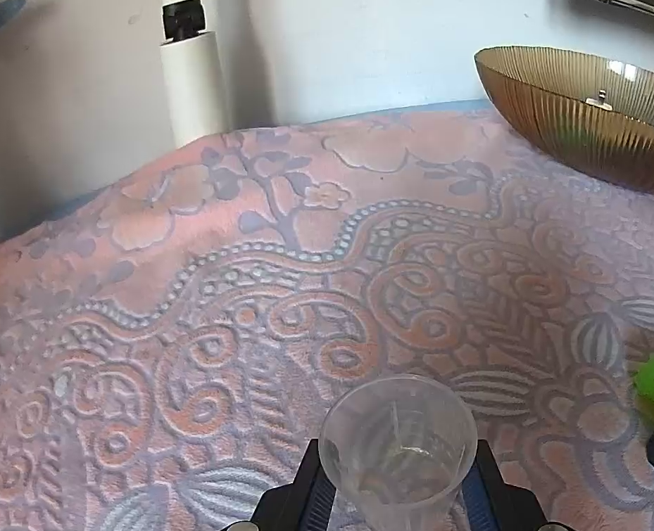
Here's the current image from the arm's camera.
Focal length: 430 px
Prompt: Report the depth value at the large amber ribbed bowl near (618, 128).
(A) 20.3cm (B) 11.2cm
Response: (A)

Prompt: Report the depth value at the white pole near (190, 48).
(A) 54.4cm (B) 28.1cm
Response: (B)

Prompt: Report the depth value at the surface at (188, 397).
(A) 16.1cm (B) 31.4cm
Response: (A)

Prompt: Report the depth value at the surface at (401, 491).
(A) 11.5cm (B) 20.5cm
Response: (A)

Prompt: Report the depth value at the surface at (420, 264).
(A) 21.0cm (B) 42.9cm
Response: (A)

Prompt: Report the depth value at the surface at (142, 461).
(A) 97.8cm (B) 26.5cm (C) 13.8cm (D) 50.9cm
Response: (C)

